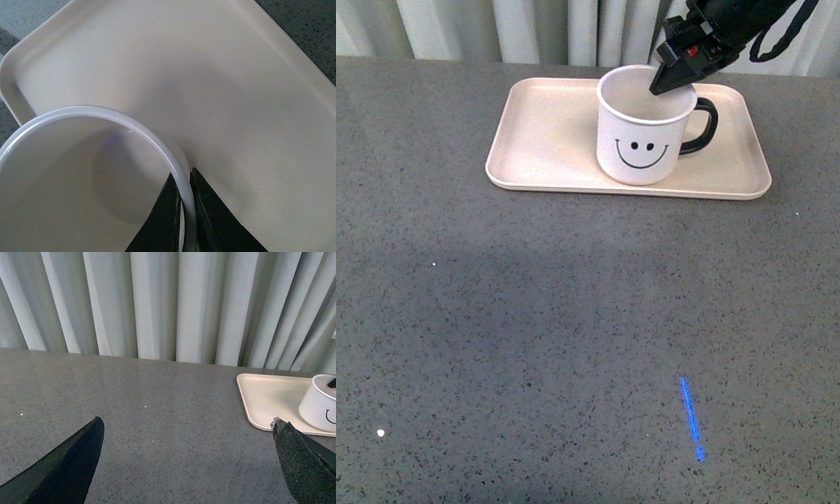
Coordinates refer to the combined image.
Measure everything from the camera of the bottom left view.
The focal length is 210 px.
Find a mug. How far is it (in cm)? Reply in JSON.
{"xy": [321, 404], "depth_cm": 40.4}
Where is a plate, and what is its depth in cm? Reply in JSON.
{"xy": [268, 396], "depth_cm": 53.3}
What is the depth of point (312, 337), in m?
0.594
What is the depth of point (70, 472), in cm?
7.2
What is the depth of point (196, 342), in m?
0.654
